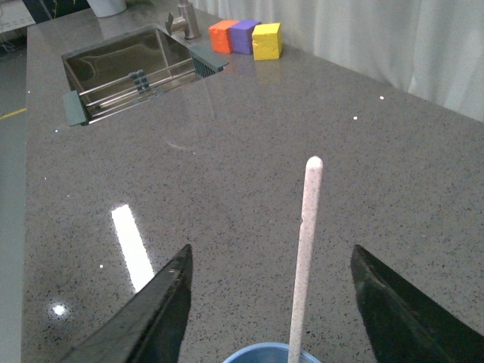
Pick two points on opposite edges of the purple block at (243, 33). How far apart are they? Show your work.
Physical size: about 8.0 cm
Edges: (239, 52), (246, 20)
Apparent size = sqrt((246 - 239)^2 + (52 - 20)^2) = 33 px
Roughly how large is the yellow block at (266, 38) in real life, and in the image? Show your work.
Physical size: about 8.1 cm
Edges: (265, 24), (268, 59)
Apparent size = sqrt((268 - 265)^2 + (59 - 24)^2) = 35 px
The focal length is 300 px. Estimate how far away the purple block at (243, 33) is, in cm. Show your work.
Depth = focal length * physical size / apparent size = 300 * 8.0 / 33 = 72.7 cm
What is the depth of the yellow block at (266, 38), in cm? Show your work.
Depth = focal length * physical size / apparent size = 300 * 8.1 / 35 = 69.4 cm
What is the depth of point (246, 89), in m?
0.647
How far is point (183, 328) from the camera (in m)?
0.087
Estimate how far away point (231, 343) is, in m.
0.277
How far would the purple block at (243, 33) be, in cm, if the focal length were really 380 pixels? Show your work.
Depth = focal length * physical size / apparent size = 380 * 8.0 / 33 = 92.1 cm
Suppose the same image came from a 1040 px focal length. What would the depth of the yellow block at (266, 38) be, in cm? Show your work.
Depth = focal length * physical size / apparent size = 1040 * 8.1 / 35 = 240.7 cm
